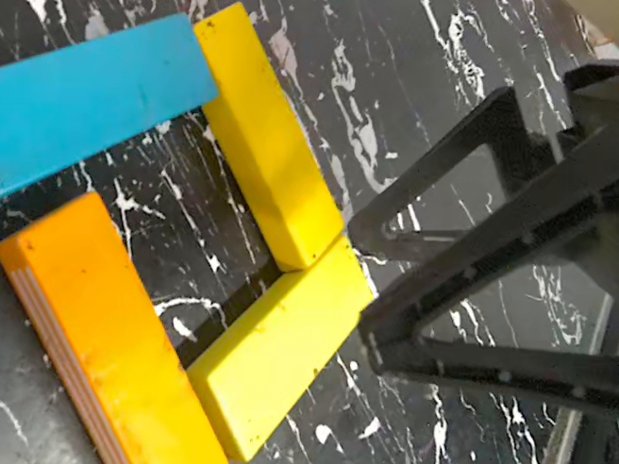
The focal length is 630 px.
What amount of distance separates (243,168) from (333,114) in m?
0.078

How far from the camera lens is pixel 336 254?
0.241 metres

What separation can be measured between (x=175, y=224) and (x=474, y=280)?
95 mm

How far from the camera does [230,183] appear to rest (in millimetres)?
227

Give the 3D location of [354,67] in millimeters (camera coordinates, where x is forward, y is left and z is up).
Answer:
(304, -18, 73)

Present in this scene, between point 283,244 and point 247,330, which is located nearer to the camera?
point 247,330

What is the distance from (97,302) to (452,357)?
0.090 metres

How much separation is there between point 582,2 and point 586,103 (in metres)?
0.025

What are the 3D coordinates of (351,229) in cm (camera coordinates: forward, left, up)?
(25.2, -1.4, 0.1)

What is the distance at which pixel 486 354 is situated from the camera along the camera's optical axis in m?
0.165

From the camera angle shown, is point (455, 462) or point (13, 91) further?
point (455, 462)

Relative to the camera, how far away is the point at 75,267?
15.8 centimetres

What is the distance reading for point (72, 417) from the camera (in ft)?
0.547

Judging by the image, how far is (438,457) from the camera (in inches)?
11.88

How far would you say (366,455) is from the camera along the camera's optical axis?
26.2 cm

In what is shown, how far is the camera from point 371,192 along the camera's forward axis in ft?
0.975

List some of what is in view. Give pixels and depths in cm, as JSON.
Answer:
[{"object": "upright yellow block", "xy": [273, 149], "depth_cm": 22.2}]

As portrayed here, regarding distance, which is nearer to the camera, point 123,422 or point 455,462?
point 123,422
